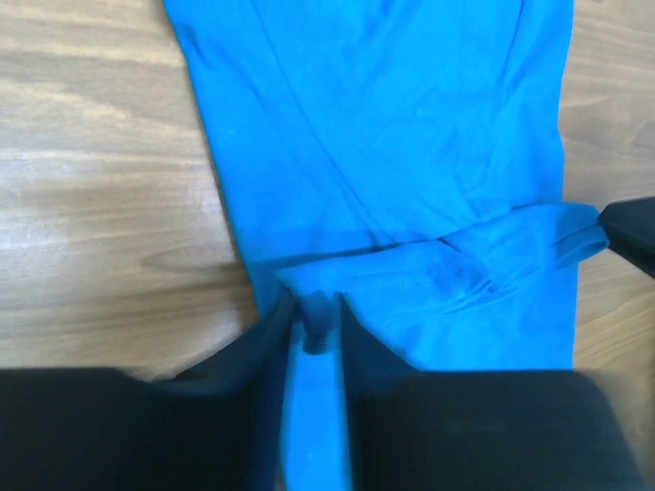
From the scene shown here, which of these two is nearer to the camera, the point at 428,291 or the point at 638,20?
the point at 428,291

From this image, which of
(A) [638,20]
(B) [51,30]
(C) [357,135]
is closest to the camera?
(B) [51,30]

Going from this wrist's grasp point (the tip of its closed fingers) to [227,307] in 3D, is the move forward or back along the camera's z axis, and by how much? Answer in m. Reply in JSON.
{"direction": "forward", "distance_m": 0.032}

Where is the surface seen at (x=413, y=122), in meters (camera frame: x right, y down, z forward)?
(0.045, -0.069, 0.216)

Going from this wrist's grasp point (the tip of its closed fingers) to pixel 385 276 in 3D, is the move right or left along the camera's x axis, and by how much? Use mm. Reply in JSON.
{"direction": "right", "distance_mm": 34}

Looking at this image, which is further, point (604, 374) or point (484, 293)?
point (604, 374)

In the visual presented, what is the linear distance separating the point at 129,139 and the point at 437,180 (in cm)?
15.4

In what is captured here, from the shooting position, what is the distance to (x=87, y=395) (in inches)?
1.28

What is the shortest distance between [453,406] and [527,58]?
0.953 feet

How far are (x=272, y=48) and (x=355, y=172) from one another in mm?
67

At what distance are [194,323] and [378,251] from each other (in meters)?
0.094

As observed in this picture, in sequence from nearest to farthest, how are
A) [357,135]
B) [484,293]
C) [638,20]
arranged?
[357,135] < [484,293] < [638,20]

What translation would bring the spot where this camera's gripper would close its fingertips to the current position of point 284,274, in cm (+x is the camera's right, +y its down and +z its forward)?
(-1.4, -0.8, 3.0)

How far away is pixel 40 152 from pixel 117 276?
0.052 meters

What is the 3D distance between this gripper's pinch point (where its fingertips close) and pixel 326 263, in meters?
0.041

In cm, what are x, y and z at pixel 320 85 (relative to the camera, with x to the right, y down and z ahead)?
(-0.4, -7.7, 18.7)

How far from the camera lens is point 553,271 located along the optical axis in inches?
10.48

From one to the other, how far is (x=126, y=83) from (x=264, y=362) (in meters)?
0.132

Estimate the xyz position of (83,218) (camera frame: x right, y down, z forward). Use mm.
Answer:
(-94, -12, 152)

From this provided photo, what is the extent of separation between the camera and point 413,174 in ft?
0.710

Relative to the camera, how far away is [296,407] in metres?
0.192

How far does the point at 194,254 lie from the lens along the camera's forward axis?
173 mm

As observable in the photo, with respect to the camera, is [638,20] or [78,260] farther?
[638,20]

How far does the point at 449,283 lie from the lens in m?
0.219

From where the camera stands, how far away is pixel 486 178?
0.797 ft

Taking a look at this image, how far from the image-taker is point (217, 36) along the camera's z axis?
0.532 ft

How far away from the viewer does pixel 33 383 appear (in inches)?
1.31
